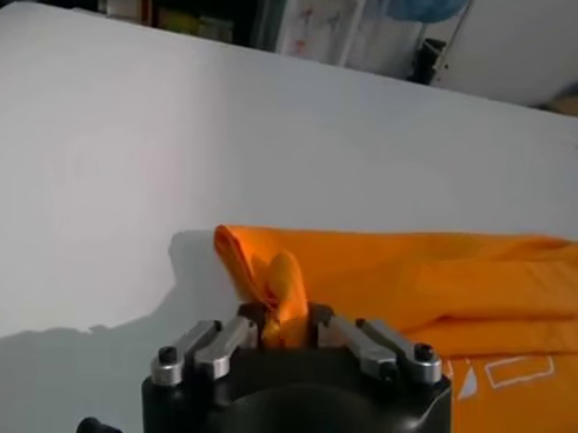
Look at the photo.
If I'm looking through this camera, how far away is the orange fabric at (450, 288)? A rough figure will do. 28 centimetres.
